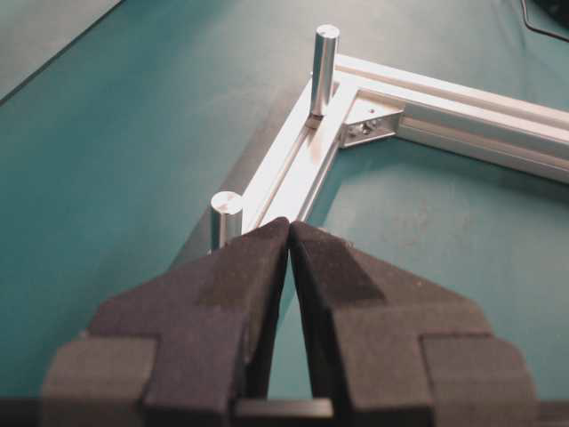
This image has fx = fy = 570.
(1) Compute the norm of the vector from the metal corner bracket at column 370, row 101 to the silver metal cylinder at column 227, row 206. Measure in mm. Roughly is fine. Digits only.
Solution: 182
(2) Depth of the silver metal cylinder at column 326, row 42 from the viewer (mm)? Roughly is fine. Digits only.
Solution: 292
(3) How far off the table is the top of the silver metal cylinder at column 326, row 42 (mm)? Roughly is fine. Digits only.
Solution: 82
